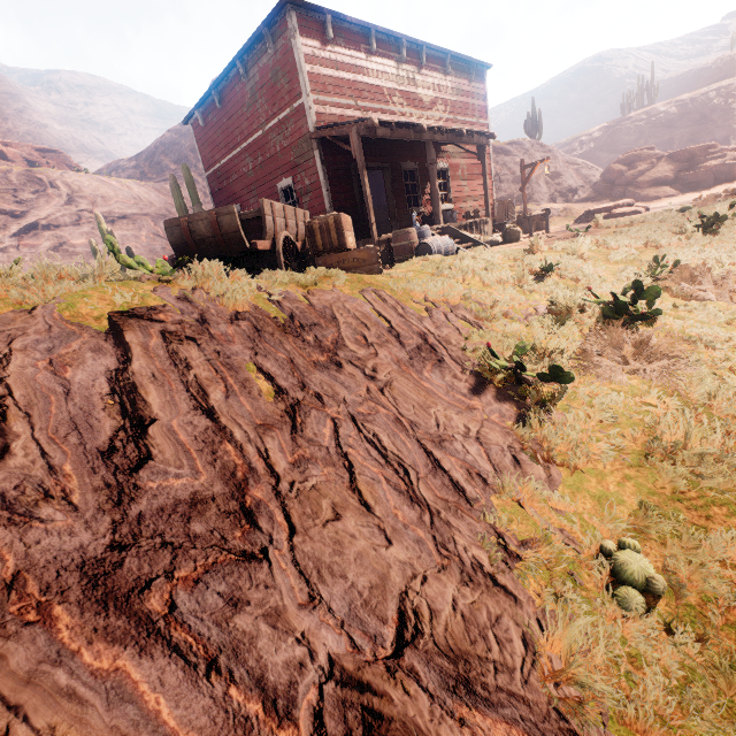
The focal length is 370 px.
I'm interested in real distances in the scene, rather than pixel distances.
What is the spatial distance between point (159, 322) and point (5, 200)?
40085 mm

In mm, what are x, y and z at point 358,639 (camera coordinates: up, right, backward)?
(-1181, -42, -1598)

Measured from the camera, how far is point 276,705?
1270 millimetres

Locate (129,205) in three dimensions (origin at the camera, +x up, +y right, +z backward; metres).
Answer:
(14.92, -21.88, -33.75)

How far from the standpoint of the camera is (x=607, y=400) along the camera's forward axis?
3768 mm

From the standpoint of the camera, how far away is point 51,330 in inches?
74.9

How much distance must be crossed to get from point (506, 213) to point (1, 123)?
85.7m

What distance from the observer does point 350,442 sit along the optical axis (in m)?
2.56

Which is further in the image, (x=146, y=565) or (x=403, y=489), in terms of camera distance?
(x=403, y=489)

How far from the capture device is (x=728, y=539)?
8.21 ft

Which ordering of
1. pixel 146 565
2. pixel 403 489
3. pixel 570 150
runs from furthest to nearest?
pixel 570 150 → pixel 403 489 → pixel 146 565

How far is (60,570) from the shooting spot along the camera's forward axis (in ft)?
3.96

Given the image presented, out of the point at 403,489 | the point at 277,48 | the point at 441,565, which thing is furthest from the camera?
the point at 277,48

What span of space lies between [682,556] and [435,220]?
1139 centimetres

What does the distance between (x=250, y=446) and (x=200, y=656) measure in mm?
1011

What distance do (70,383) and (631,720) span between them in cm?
307

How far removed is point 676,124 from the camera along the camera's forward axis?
161ft

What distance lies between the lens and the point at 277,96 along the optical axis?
36.7 feet

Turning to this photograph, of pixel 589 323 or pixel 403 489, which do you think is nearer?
pixel 403 489

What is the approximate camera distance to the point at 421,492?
8.21ft

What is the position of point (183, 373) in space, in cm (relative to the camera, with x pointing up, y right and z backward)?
(-3, -110, -220)

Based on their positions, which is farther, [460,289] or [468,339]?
[460,289]

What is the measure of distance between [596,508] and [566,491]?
23cm
